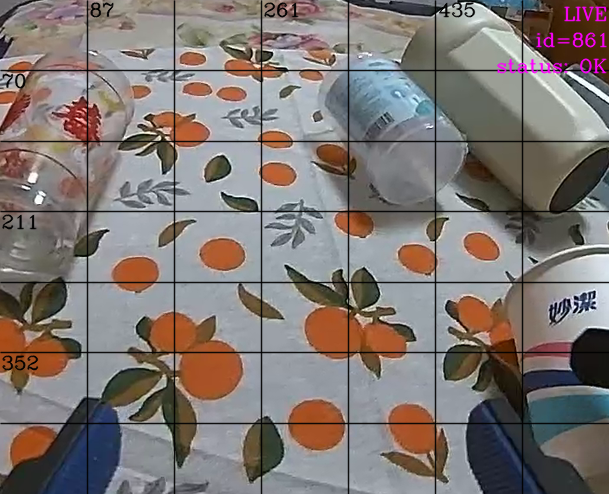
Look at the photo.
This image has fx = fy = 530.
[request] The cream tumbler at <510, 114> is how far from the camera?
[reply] 28.1cm
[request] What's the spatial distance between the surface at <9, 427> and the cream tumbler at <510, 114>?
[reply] 28.9cm
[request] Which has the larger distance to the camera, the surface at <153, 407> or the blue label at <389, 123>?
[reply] the blue label at <389, 123>
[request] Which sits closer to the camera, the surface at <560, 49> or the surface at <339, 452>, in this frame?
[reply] the surface at <339, 452>
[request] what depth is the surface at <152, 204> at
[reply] 26.2cm
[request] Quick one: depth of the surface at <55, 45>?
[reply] 94.0cm
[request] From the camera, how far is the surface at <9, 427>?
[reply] 16.3cm
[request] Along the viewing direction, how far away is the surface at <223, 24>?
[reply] 114.2cm
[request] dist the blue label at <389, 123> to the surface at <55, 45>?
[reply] 93.6cm
